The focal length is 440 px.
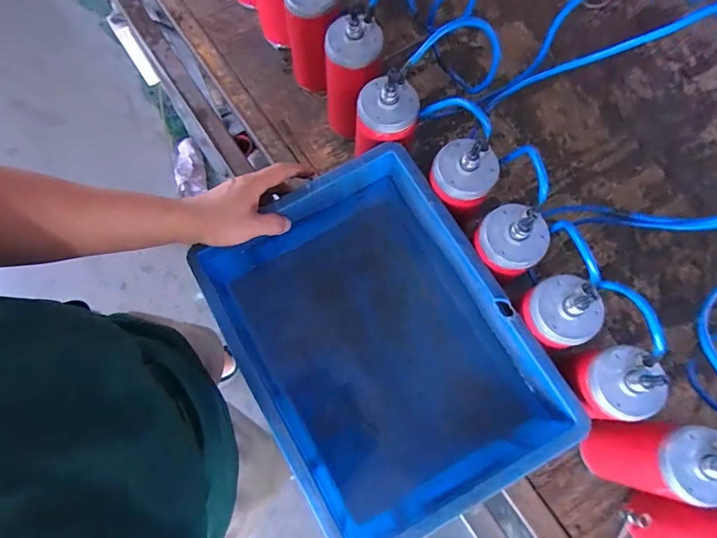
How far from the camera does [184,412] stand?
448mm

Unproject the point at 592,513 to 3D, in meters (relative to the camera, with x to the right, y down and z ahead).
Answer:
(0.301, 0.317, 0.567)

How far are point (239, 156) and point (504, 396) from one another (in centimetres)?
56.9

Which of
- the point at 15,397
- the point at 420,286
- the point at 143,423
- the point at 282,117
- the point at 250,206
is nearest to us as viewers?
the point at 15,397

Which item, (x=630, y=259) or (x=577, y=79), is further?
(x=577, y=79)

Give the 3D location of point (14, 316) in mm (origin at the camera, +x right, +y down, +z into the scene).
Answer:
(-222, 31, 275)

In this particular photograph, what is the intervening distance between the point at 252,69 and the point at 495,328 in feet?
1.910

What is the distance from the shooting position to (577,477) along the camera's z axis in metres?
0.584

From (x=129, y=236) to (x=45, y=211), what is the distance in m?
0.077

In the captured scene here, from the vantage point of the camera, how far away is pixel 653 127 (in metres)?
0.746

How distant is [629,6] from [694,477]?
0.744 m

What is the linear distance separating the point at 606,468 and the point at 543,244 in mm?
295

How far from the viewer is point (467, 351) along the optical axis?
58.2 centimetres

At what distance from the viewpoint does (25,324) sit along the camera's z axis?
281 millimetres

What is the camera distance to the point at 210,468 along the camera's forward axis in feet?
1.535

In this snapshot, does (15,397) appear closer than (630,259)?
Yes

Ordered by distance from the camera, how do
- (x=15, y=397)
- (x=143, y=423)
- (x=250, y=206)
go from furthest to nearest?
1. (x=250, y=206)
2. (x=143, y=423)
3. (x=15, y=397)

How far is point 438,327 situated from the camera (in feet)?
1.928

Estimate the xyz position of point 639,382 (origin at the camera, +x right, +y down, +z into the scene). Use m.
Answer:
(0.271, 0.111, 0.434)

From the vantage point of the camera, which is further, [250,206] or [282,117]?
[282,117]

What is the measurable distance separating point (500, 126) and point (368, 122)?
0.875 feet

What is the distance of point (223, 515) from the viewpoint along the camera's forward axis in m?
0.503

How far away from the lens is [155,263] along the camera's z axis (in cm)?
142.5
